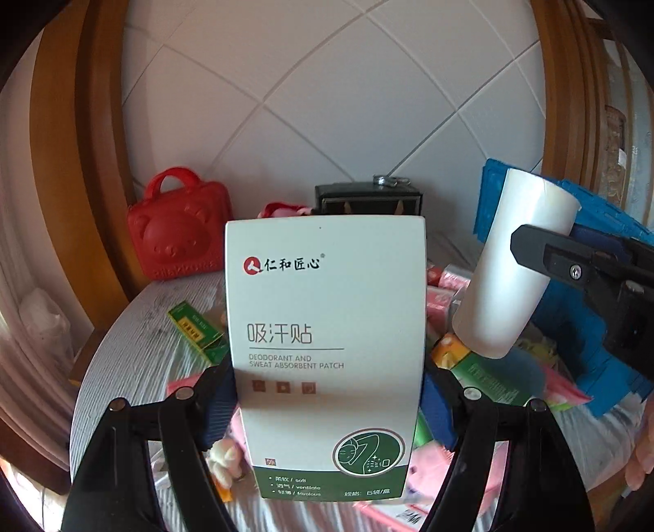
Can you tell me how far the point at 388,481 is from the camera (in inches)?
3.26

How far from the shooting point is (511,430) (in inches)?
2.15

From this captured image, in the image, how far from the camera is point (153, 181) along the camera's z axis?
0.500 metres

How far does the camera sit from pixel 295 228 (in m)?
0.086

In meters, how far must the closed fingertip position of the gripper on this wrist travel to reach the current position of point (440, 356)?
0.156

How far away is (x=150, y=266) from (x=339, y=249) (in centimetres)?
69.0

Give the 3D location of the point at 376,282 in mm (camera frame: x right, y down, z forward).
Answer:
(17, 2, 85)

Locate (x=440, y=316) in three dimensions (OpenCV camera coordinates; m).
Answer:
(0.179, 0.062, 0.361)

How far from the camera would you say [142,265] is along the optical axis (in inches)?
22.32

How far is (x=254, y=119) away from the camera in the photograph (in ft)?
1.898

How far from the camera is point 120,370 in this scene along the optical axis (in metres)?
0.358

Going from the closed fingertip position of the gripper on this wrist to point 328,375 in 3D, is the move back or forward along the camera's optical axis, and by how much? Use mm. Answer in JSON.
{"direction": "back", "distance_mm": 45}

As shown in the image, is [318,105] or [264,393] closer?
[264,393]

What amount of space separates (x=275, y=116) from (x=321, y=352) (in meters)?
0.697

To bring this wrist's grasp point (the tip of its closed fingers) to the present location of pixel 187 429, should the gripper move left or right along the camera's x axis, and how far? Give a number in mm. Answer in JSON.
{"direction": "left", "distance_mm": 39}

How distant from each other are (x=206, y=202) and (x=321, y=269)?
0.570 metres

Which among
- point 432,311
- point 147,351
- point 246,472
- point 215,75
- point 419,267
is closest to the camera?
point 419,267

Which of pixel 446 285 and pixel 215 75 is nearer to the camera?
pixel 446 285

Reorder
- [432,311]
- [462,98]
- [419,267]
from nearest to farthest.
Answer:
[419,267], [432,311], [462,98]

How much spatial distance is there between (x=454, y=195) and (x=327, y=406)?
2.888ft

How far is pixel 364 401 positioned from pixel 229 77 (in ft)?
2.550

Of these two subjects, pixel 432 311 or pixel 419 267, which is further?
pixel 432 311

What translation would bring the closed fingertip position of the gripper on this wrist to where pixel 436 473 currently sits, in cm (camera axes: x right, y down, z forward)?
(9.0, 12.6, 1.3)

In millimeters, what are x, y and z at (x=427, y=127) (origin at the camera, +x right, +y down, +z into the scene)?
(314, -462, 637)

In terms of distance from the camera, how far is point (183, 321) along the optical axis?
41.6 centimetres

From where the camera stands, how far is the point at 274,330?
86 millimetres

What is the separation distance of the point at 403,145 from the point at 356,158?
158 mm
